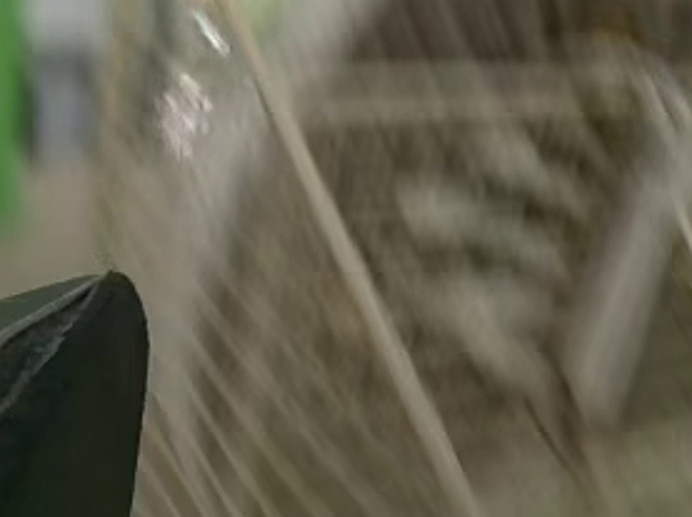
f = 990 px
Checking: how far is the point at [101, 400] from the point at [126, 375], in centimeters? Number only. 0.8
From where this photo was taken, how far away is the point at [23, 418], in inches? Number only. 2.7
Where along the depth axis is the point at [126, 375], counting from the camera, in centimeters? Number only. 9.2
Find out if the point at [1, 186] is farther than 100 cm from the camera No.
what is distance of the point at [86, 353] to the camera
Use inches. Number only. 3.1
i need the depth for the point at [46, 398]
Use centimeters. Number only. 7.1
